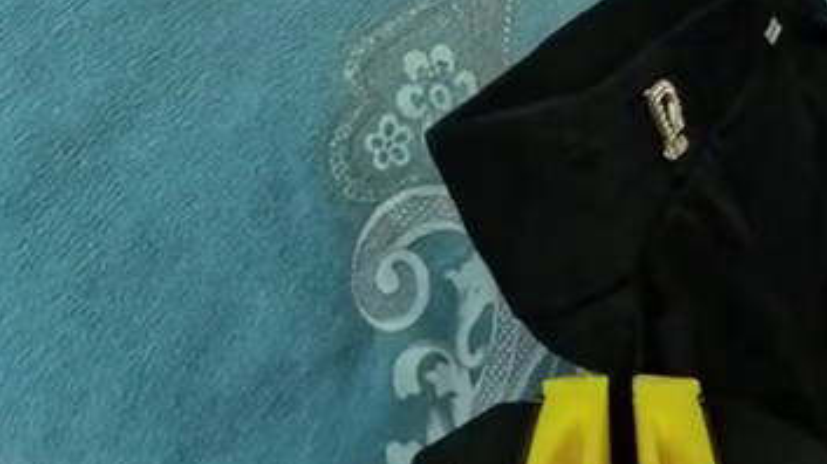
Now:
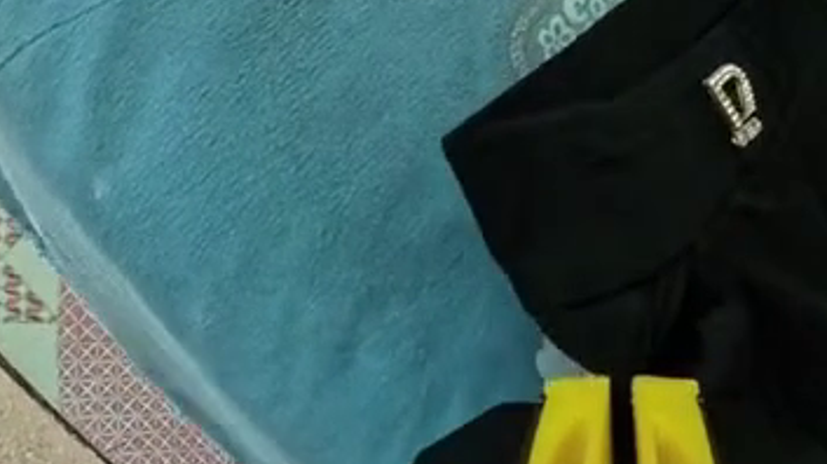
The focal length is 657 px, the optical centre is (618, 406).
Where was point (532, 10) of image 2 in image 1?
[357, 112]
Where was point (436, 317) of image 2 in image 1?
out of view
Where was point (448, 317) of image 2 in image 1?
out of view
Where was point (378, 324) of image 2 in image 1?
out of view
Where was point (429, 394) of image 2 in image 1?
out of view
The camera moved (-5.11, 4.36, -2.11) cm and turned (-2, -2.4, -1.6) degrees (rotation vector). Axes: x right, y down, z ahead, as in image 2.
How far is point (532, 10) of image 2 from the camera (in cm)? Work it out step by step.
Same point in image 1: (357, 112)
Lens distortion: too large to triangulate
Depth by eye ≈ 24.4 cm
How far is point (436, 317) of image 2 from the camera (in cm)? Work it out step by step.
Same point in image 1: out of view, so can't triangulate
Depth by eye ≈ 23.7 cm
